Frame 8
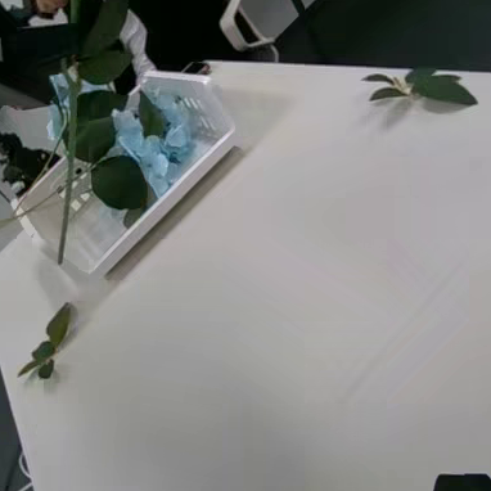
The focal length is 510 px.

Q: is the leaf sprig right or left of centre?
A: right
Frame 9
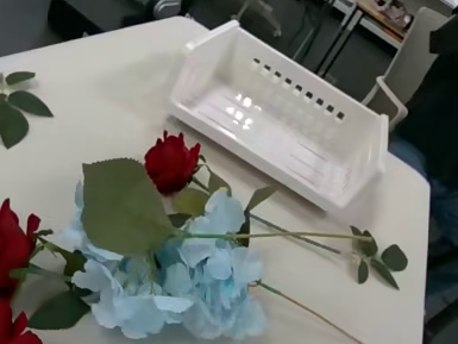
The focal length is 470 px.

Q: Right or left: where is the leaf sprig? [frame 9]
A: left
